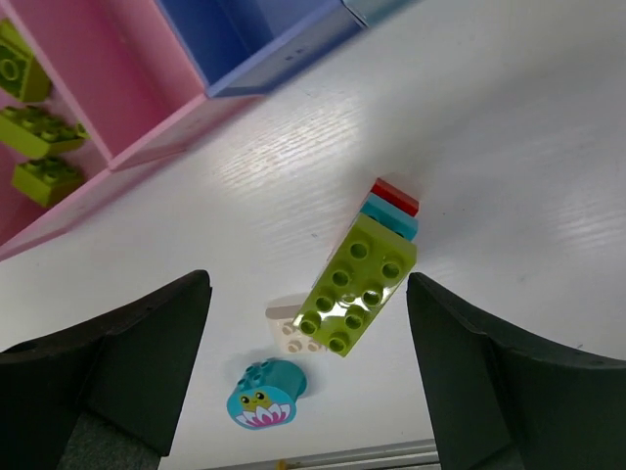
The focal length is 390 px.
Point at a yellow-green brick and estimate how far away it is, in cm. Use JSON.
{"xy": [46, 180], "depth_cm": 27.9}
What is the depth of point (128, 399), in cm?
8.8
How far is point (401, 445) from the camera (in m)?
0.322
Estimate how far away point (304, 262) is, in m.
0.286
